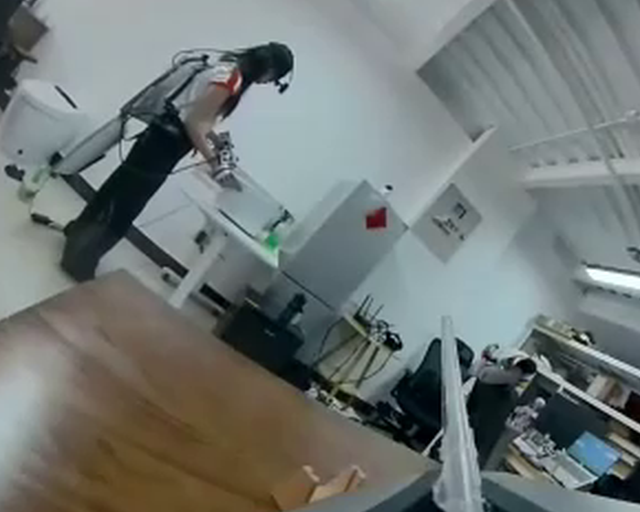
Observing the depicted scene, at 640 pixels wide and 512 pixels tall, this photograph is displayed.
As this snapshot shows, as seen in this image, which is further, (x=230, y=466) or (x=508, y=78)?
(x=508, y=78)

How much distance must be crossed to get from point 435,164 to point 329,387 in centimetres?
215.5

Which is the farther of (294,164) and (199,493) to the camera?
(294,164)

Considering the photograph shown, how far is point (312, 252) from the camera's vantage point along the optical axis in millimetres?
2321

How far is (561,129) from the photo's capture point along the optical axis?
214.3 cm

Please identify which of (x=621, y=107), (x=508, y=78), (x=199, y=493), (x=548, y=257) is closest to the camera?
(x=199, y=493)

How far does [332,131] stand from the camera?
2.853 m

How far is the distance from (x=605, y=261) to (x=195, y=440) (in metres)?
4.089

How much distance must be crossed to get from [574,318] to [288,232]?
3590 millimetres

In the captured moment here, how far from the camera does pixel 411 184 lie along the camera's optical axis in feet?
9.669

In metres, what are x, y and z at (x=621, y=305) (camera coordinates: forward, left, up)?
(2.828, -3.500, -0.526)

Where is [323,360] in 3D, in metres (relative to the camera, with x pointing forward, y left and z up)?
(2.651, 0.001, -0.824)

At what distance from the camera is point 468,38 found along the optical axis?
7.464 ft

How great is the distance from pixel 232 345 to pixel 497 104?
9.294 ft

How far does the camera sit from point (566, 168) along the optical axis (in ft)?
7.641

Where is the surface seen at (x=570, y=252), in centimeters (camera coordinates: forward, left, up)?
(326.2, -296.0, 11.9)

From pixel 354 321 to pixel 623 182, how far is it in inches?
90.96

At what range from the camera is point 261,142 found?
9.216 feet

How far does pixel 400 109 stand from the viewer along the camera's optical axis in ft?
9.487

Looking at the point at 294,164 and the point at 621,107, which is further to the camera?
the point at 294,164

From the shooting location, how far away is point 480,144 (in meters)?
2.797

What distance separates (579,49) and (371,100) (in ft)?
5.665

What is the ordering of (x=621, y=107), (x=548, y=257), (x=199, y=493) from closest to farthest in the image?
(x=199, y=493) < (x=621, y=107) < (x=548, y=257)
